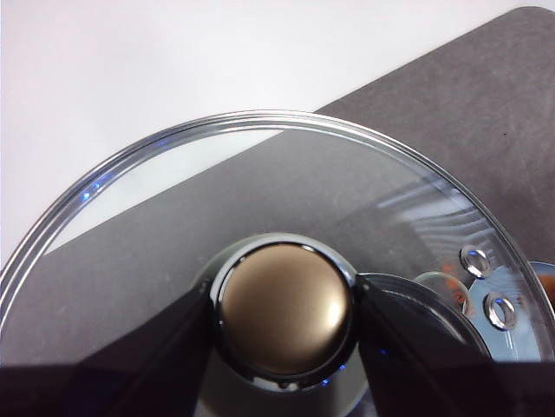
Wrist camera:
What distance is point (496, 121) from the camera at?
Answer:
About 76.9 centimeters from the camera.
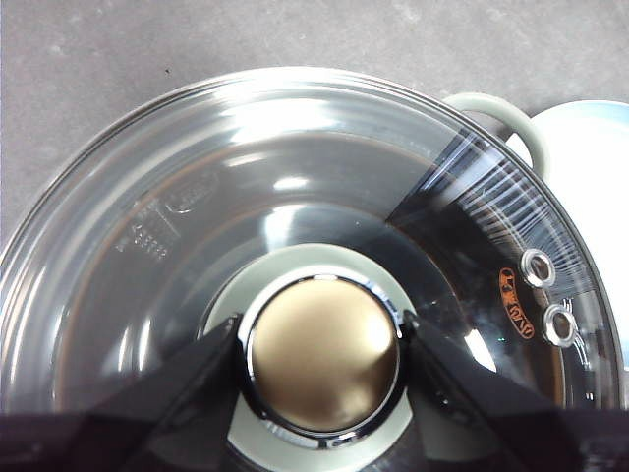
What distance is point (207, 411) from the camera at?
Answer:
About 9.4 centimeters from the camera.
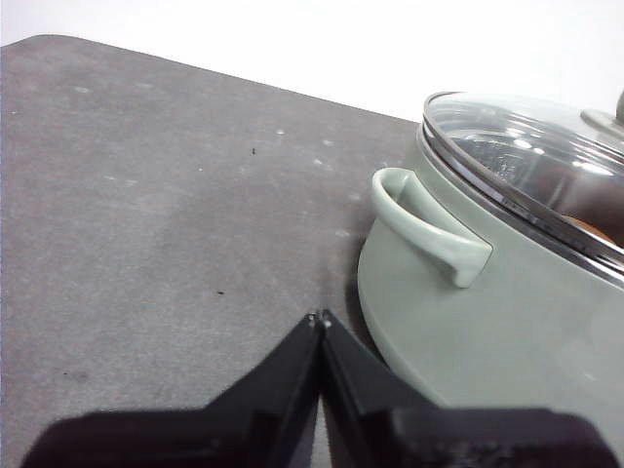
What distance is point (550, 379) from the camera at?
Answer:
About 18.9 centimeters from the camera.
